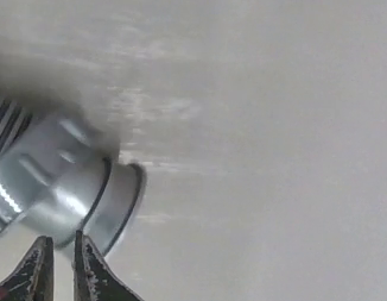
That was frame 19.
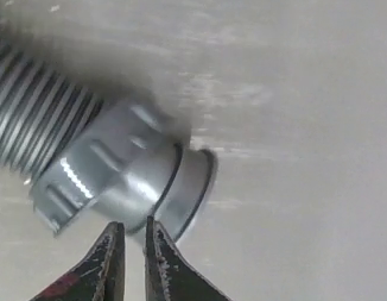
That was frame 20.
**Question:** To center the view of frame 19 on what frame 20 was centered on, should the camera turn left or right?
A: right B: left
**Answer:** B

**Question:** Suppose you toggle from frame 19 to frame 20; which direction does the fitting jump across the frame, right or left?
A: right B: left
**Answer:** A

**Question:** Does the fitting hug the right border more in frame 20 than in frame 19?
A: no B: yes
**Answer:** B

